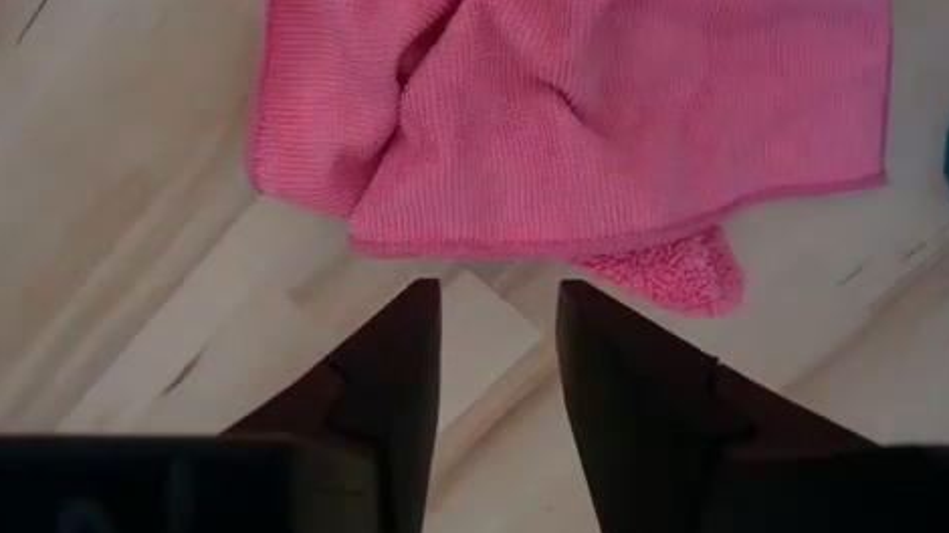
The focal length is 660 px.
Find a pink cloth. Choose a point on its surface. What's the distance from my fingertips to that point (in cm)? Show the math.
Where the fingertips would meet: pixel (507, 319), depth: about 11.0 cm
Pink cloth: pixel (578, 39), depth: about 18.0 cm
Forward = object depth - fingertip depth = 18.0 - 11.0 = 7.0 cm
Right of the fingertips: about 2.6 cm
Down from the fingertips: about -6.4 cm
Straight-line distance = sqrt(forward^2 + right^2 + down^2) = sqrt(7.0^2 + 2.6^2 + (-6.4)^2) = 9.8 cm
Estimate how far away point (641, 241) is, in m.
0.195
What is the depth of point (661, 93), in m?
0.213
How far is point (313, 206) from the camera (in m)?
0.207
